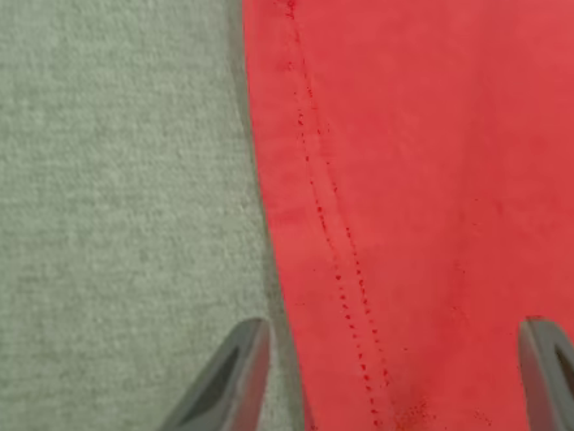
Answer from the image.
By my estimate, the spot at pixel (113, 47) is 168 mm from the camera.
Measured from the camera, the closer of the spot at pixel (405, 272) and the spot at pixel (496, 107) is the spot at pixel (405, 272).
Looking at the spot at pixel (156, 259) and the spot at pixel (167, 102), the camera sits closer to the spot at pixel (156, 259).
Measured from the camera, the spot at pixel (287, 367) is 132 mm away.
